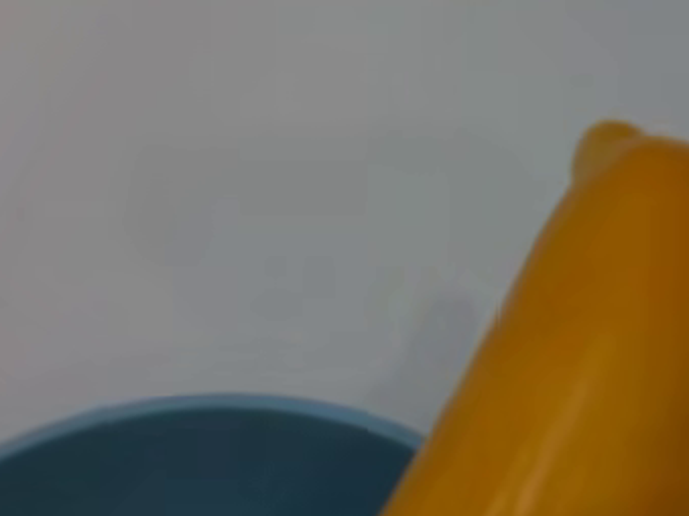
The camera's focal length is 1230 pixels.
Question: Based on this photo, what's the distance between the surface at (257, 271) and the surface at (446, 269)?
Answer: 5 centimeters

Question: Guess how far the surface at (257, 271) is from the lens.
Answer: 32 centimeters

Question: What's the distance to the surface at (94, 196) from the camera position?
Answer: 35 centimeters

Question: Is the separation between the surface at (295, 362) and the camera under 60 centimeters? Return a boolean.
Answer: true

Question: Tell me the distance from the viewpoint to the surface at (216, 149).
Answer: 35 centimeters

